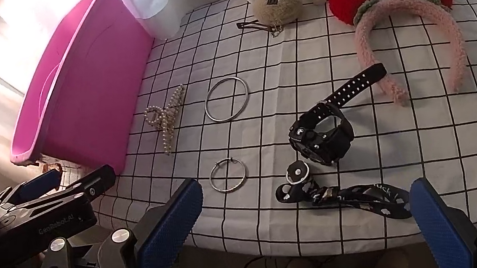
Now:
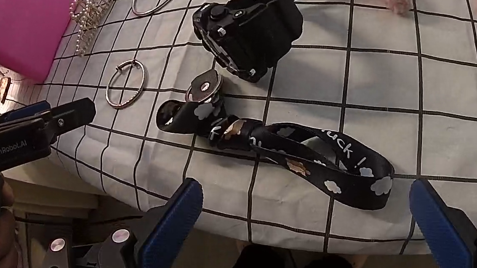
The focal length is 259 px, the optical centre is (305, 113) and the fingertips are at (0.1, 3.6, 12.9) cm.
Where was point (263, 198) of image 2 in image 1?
[348, 226]
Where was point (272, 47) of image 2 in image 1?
[342, 149]
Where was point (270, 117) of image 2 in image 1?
[342, 183]
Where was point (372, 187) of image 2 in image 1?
[405, 207]
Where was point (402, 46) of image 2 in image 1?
[407, 126]
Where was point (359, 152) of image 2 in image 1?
[394, 191]
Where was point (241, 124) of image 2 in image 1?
[331, 190]
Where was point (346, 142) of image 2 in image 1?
[386, 188]
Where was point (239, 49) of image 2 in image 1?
[326, 154]
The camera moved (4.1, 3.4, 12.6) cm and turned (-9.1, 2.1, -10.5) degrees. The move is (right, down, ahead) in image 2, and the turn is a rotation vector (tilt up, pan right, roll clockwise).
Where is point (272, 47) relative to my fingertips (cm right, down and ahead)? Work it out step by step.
Same point in image 1: (342, 149)
Lens distortion: small
Without the rotation = (342, 149) rotated by (9.1, -2.1, 10.5) degrees = (329, 113)
Disparity in y = 113 - 47 = 66 px
Pixels from centre = 113 - 113 = 0 px
Depth = (focal length × move down - pixels from centre × move ahead) / disparity = (259 × 3.4 - 0 × 12.6) / 66 = (880.6 - 0) / 66 = 880.6 / 66 = 13.3 cm
Right of the camera ≈ -1.8 cm
Down from the camera ≈ -3.5 cm
Offset = (right, down, depth) - fingertips = (-1.8, -3.5, 13.3) - (0.1, 3.6, 12.9) = (-1.9, -7.1, 0.4) cm
Is that point where the fingertips would close? no
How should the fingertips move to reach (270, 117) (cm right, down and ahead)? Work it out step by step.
Same point in image 1: (342, 183)
Lens distortion: small
Without the rotation = (342, 183) rotated by (9.1, -2.1, 10.5) degrees = (322, 145)
Disparity in x = 322 - 270 = 52 px
Pixels from centre = 322 - 305 = 17 px
Depth = (focal length × move right - pixels from centre × move ahead) / disparity = (259 × 4.1 - 17 × 12.6) / 52 = (1061.9 - 214.2) / 52 = 847.7 / 52 = 16.3 cm
Right of the camera = (x - centre x) × depth / focal length = (270 - 305) × 16.3 / 259 = -2.2 cm
Down from the camera = (y - centre y) × depth / focal length = (117 - 113) × 16.3 / 259 = 0.3 cm
Offset = (right, down, depth) - fingertips = (-2.2, 0.3, 16.3) - (0.1, 3.6, 12.9) = (-2.3, -3.3, 3.4) cm
Is that point where the fingertips would close? no
